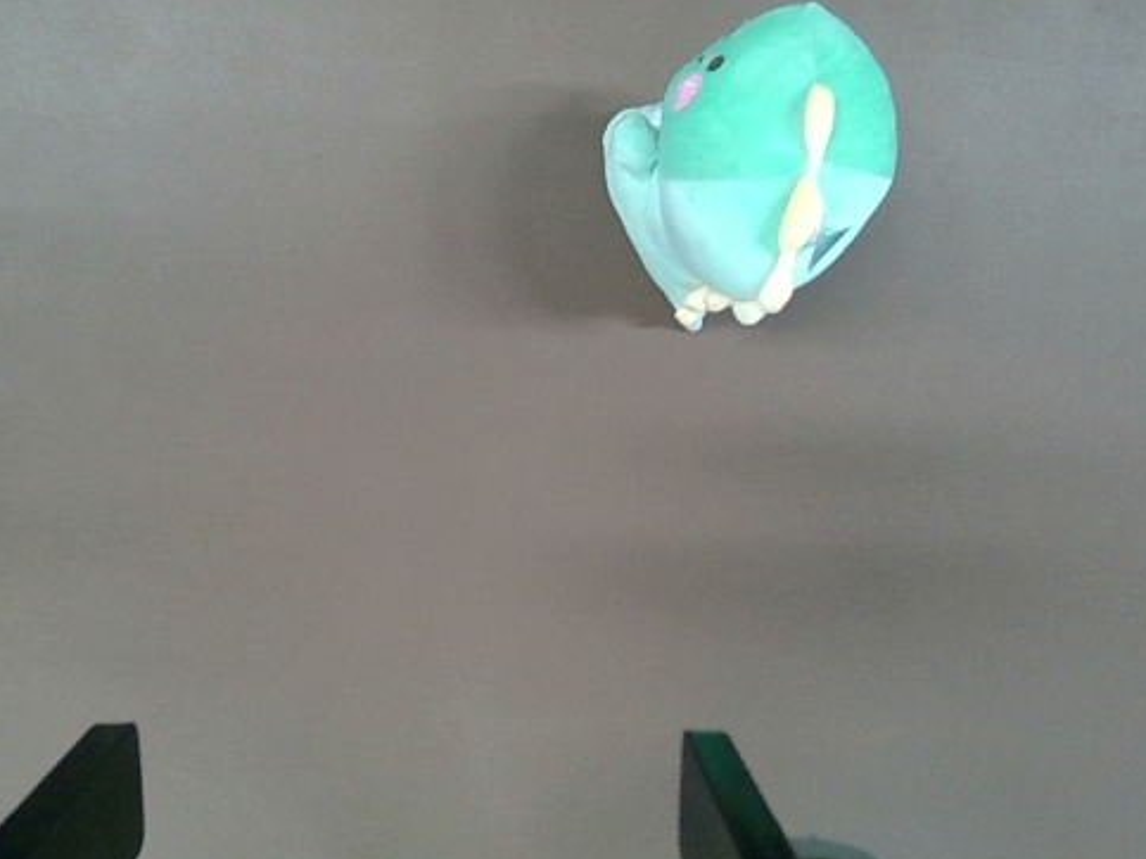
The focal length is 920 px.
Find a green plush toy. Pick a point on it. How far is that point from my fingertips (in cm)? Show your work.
Where the fingertips would meet: pixel (420, 753), depth ≈ 16.4 cm
Green plush toy: pixel (746, 179), depth ≈ 38.8 cm
Forward = object depth - fingertip depth = 38.8 - 16.4 = 22.4 cm
Right of the fingertips ≈ 12.3 cm
Down from the fingertips ≈ -16.1 cm
Total distance = sqrt(forward^2 + right^2 + down^2) = sqrt(22.4^2 + 12.3^2 + (-16.1)^2) = 30.2 cm
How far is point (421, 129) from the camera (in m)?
0.548
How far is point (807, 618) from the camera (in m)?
0.616
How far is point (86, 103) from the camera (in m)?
0.546
